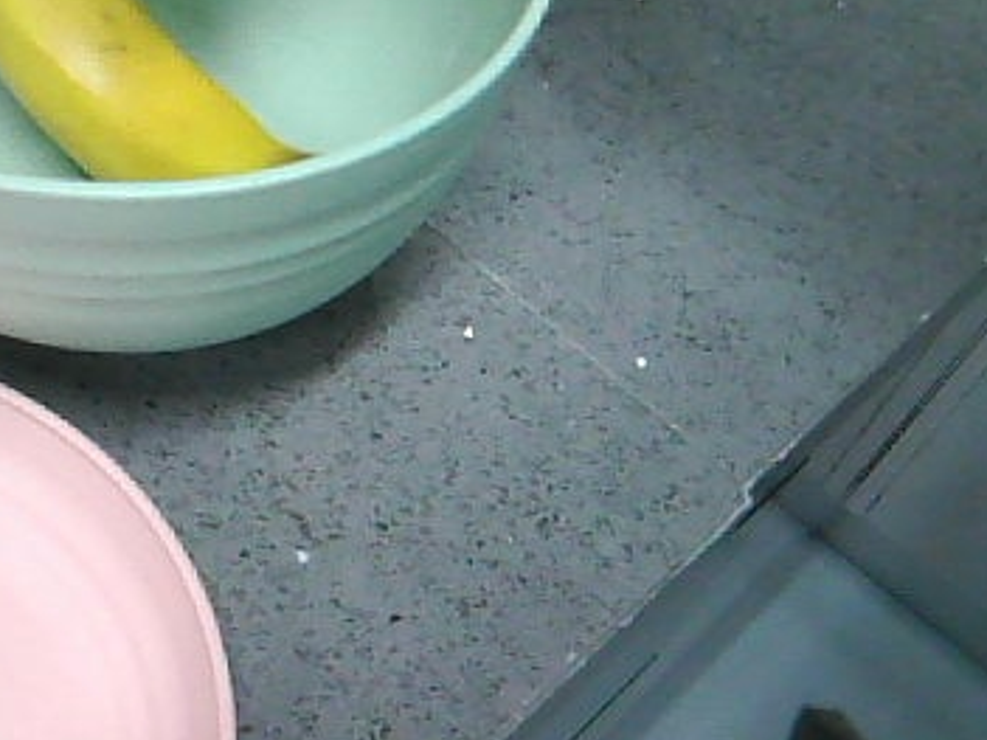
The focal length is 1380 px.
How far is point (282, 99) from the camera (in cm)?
39.5
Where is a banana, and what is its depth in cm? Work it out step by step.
Location: (99, 68)
Opposite edges: (31, 114), (141, 10)
Size in pixels = sqrt((141 - 31)**2 + (114 - 10)**2) = 151 px
Actual size ~ 3.7 cm
Distance = focal length * actual size / size in pixels = 1380 * 3.7 / 151 = 33.8 cm
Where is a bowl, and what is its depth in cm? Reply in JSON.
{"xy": [125, 229], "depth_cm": 25.6}
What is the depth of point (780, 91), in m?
0.458
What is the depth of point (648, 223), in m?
0.415
